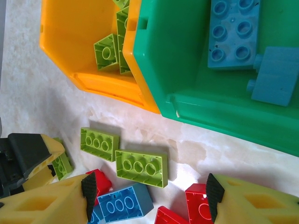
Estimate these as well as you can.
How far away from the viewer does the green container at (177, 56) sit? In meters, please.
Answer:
Roughly 0.126m
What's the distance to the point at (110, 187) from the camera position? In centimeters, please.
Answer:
Roughly 23.8cm
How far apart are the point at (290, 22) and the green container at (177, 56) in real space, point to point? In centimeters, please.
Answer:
Roughly 8.0cm
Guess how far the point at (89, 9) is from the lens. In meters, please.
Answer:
Roughly 0.193m
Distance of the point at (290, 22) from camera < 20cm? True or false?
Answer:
True
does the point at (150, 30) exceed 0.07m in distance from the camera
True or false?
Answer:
True
